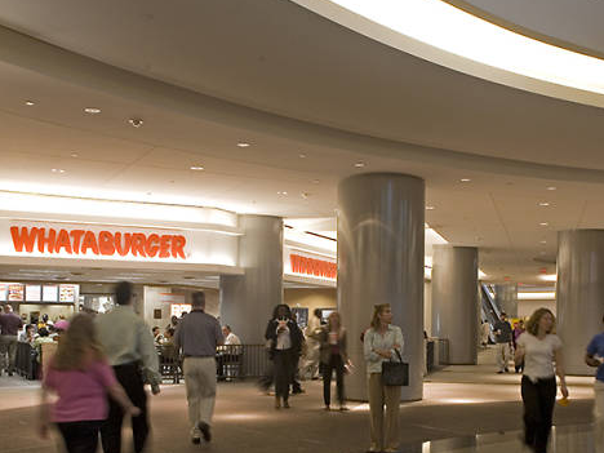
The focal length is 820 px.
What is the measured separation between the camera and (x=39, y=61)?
8864 millimetres

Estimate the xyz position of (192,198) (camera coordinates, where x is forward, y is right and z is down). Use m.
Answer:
(19.08, -2.50, -0.65)

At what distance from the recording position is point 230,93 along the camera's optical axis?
34.7ft

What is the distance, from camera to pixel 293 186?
16.7 m

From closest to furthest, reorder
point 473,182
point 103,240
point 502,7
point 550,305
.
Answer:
point 502,7 → point 473,182 → point 103,240 → point 550,305

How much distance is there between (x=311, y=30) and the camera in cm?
800

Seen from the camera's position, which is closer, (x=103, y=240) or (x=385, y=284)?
(x=385, y=284)

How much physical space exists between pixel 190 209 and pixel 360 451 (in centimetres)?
1170

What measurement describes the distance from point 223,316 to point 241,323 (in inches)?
23.8

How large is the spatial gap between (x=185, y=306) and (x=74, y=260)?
1260 cm

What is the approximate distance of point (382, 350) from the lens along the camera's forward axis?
29.1ft

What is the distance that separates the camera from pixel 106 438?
7.28 m

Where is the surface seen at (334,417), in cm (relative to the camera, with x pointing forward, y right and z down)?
(1230, 50, 288)

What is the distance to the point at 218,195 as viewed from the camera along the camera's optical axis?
18.4 m

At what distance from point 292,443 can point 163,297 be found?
20369mm

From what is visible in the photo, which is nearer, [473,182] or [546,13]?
[546,13]

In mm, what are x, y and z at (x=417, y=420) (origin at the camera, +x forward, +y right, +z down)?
(12287, 1749, 2933)

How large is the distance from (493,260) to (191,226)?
61.3 feet

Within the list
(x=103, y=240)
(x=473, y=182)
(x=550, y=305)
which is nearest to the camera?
(x=473, y=182)

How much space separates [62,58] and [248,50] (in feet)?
6.87

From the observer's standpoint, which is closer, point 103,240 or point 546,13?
point 546,13

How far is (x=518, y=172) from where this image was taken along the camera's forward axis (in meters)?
14.9

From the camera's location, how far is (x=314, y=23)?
7.82m
